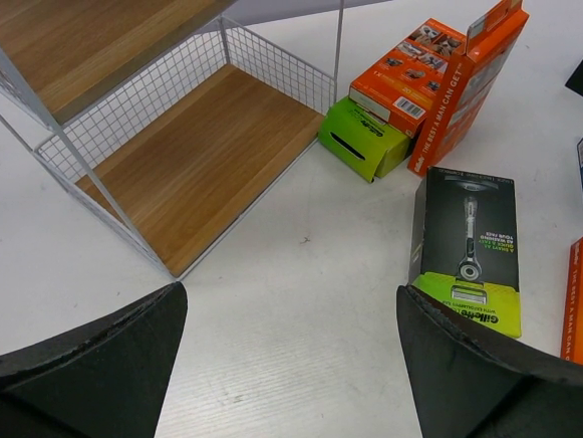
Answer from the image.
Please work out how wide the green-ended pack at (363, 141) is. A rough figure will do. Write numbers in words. six centimetres
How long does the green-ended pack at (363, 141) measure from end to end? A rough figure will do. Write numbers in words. eleven centimetres
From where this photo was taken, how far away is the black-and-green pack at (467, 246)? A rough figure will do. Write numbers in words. forty centimetres
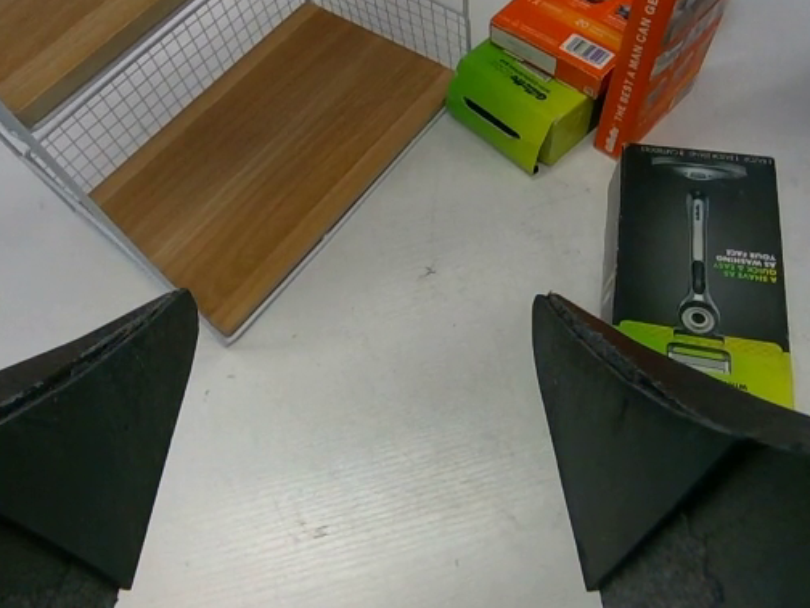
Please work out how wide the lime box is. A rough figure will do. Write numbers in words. six centimetres
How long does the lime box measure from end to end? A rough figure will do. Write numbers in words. eleven centimetres
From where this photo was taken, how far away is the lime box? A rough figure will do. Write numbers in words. forty-seven centimetres
